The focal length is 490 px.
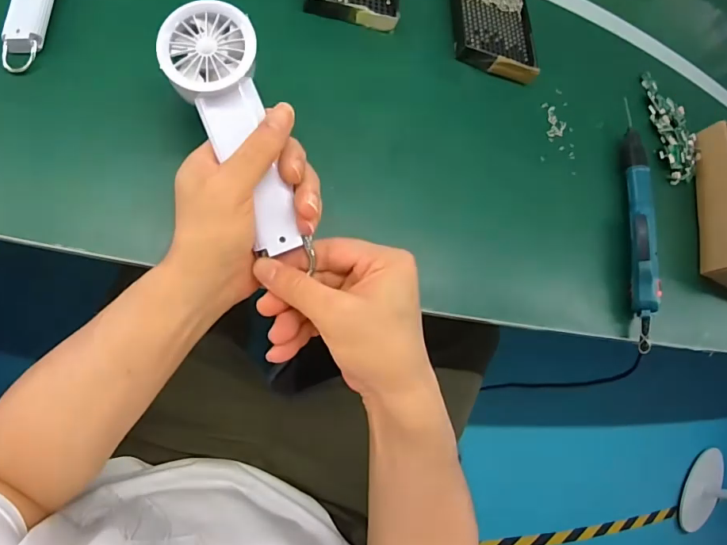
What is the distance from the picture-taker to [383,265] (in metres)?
0.311

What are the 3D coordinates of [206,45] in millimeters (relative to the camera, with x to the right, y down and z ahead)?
(-92, -142, 268)

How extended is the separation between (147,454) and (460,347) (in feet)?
1.120

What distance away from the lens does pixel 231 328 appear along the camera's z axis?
48.7 centimetres

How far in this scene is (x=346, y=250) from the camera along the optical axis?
0.323m

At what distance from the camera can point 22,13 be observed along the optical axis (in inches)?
11.71

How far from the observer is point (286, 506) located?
402 mm

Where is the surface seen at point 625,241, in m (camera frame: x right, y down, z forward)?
(0.298, -0.029, 0.488)

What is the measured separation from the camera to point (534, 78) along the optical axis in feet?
1.538

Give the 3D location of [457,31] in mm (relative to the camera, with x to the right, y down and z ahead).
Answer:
(108, -237, 446)

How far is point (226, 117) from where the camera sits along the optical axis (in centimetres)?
29.5

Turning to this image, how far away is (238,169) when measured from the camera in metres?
0.275

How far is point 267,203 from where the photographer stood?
0.304 meters
